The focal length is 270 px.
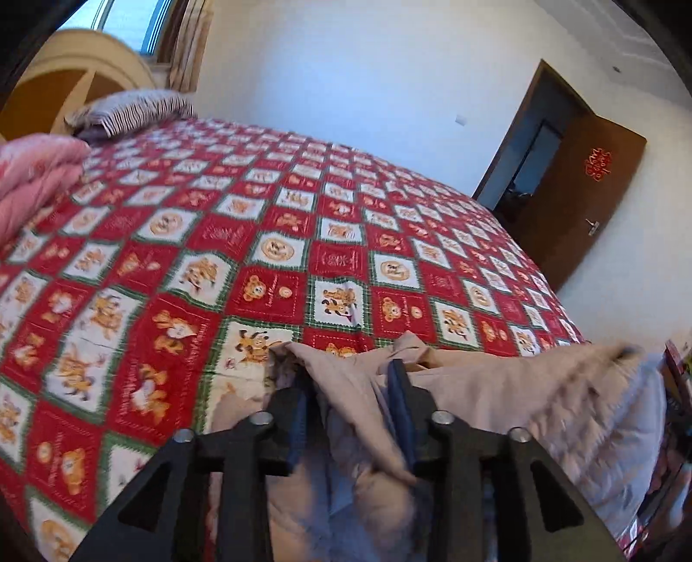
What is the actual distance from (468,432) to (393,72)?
215.5 centimetres

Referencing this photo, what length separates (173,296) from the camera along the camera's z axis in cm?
25.6

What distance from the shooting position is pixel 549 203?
197.5cm

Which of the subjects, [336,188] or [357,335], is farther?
[336,188]

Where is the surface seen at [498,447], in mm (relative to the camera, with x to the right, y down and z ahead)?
(45, 45, 62)

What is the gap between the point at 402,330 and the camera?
0.35 metres

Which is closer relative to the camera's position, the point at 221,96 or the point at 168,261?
the point at 168,261

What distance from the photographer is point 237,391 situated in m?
0.22

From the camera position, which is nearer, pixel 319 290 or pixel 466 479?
pixel 466 479

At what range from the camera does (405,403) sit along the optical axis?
0.274 feet

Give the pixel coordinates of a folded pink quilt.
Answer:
[35, 182]

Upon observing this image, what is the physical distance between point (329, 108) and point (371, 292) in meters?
1.82

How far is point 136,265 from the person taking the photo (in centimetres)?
26.4

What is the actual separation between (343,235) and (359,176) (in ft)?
1.37

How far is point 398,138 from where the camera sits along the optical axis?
5.796 ft

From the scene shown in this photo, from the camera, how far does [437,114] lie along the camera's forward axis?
1.62 metres

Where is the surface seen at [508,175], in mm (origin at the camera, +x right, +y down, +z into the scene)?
(2534, -1950, 3353)

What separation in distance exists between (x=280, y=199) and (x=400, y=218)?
0.954ft
